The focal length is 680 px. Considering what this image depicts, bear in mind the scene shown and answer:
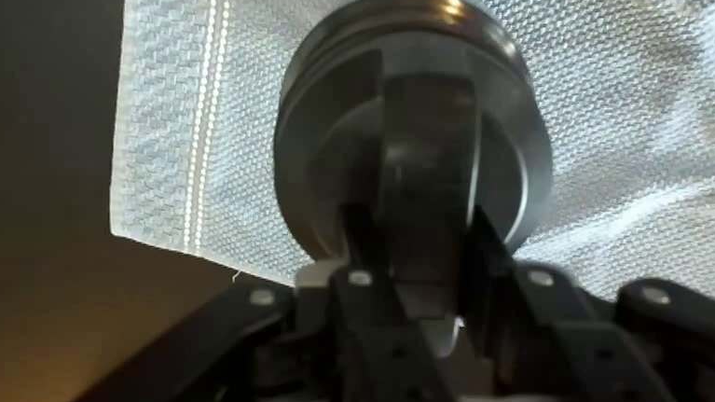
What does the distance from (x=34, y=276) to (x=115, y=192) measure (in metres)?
0.107

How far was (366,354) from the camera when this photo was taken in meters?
0.100

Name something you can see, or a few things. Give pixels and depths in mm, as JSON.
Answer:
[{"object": "lid", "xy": [335, 144], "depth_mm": 174}]

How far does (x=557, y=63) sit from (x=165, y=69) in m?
0.238

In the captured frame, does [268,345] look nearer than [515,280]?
Yes

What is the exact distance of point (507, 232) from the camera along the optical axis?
181mm

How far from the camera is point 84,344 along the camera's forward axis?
52.3 centimetres

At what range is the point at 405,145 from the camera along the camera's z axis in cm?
15.2

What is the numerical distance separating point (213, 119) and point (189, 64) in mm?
38

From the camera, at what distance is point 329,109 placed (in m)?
0.175

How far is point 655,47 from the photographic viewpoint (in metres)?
0.404

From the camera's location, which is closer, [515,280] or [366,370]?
[366,370]

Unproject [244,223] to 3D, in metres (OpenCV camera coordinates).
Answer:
(-0.078, 0.015, 0.463)

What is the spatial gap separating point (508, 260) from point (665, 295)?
0.099 feet

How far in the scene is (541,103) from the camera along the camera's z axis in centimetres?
42.2

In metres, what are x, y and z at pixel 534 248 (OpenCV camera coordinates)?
(0.114, 0.031, 0.459)

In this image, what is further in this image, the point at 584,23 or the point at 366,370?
the point at 584,23

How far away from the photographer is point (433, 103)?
0.509ft
